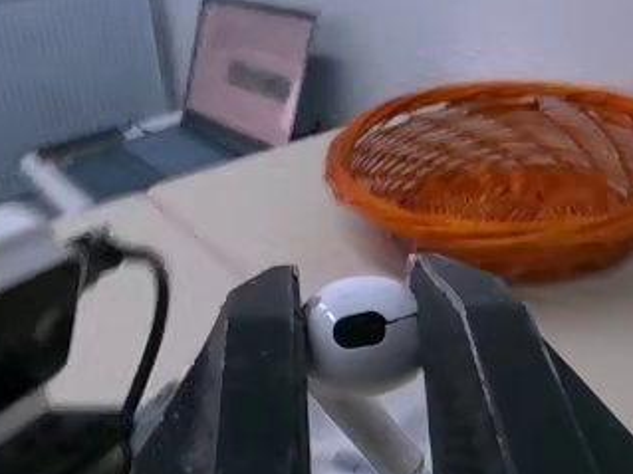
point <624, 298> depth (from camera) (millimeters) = 506
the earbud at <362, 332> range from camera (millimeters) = 96
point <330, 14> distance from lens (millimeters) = 996
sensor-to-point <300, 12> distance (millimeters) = 1003
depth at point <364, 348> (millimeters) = 94
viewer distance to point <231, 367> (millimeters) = 73
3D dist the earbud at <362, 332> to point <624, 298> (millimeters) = 454
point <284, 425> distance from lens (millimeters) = 66
